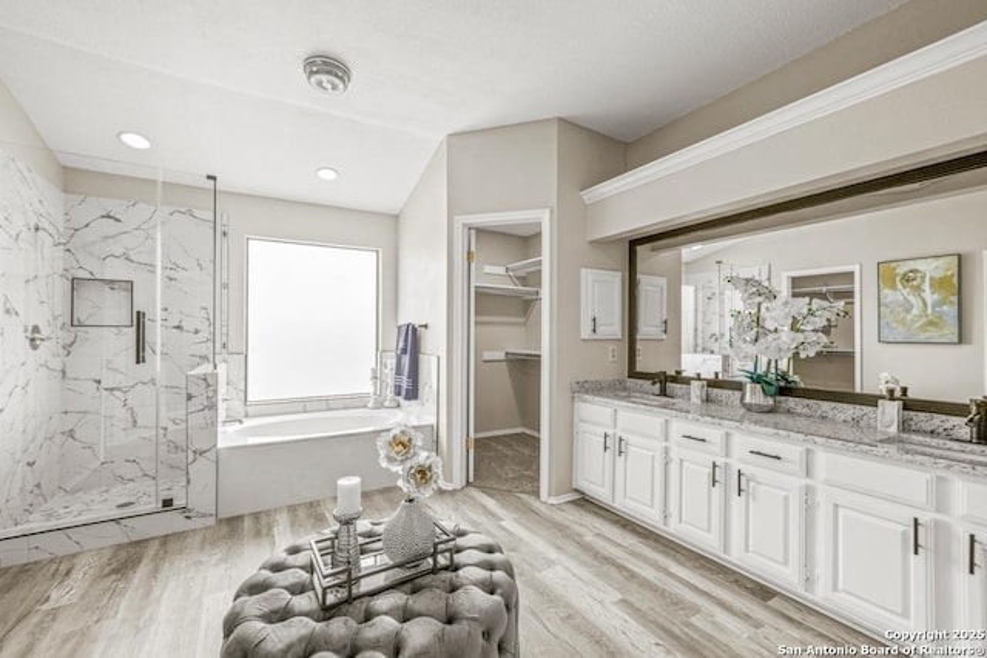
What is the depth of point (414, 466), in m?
1.557
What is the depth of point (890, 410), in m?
1.944
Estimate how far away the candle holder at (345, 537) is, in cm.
144.7
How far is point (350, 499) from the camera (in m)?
1.467
